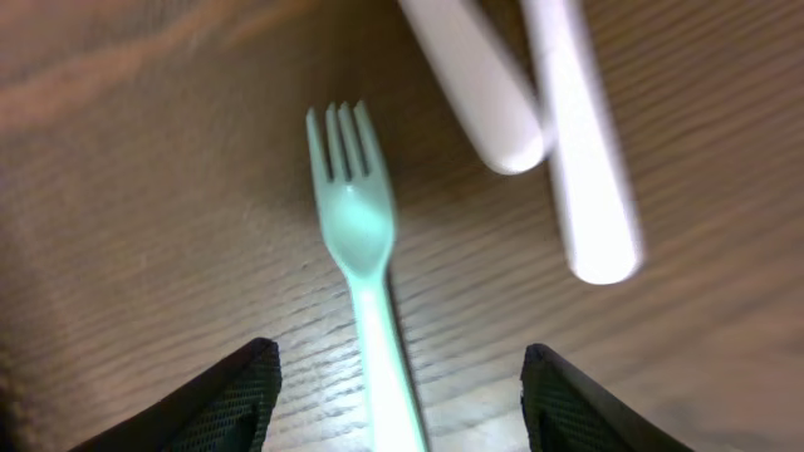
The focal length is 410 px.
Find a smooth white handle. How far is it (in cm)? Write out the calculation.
Location: (479, 74)
Endpoints: (446, 93), (512, 60)
Apparent span = √((512 − 446)² + (93 − 60)²) = 74 px
Real span ≈ 2.5 cm
Distance = focal length × real span / apparent span = 410 × 2.5 / 74 = 13.9 cm
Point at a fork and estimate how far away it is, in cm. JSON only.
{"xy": [353, 187], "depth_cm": 13.6}
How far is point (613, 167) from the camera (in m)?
0.14
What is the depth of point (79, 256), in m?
0.15
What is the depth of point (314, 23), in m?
0.14
